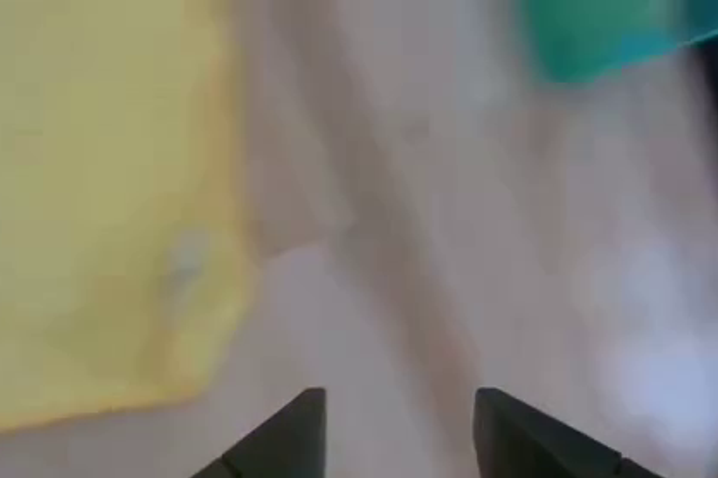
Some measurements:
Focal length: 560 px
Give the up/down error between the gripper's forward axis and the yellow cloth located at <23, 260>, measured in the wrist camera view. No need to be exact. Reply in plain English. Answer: Shift 1 cm up to line up.
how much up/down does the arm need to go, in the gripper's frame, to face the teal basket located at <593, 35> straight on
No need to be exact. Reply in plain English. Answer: 9 cm up.
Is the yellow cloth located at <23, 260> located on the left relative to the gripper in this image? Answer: Yep
